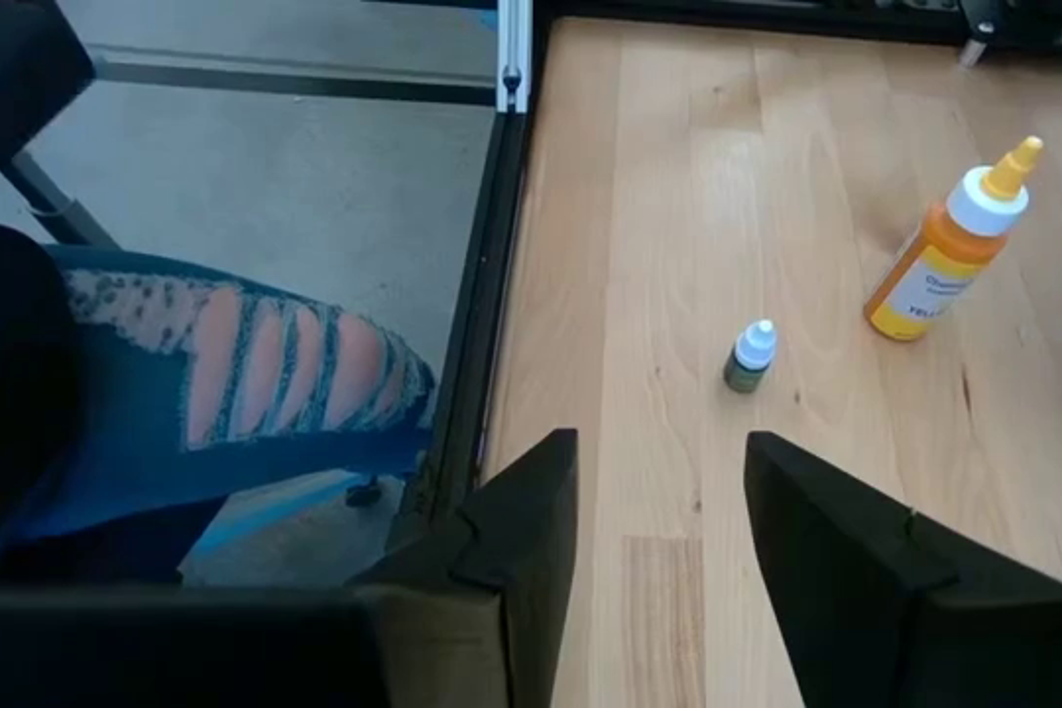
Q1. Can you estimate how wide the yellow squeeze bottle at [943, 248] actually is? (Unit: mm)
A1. 33

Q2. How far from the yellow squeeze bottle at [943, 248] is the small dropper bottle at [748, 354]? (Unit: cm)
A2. 9.6

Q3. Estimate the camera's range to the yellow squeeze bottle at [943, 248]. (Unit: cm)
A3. 27.8

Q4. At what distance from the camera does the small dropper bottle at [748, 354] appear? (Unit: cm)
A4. 29.0

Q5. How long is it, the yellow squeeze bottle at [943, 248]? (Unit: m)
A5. 0.118

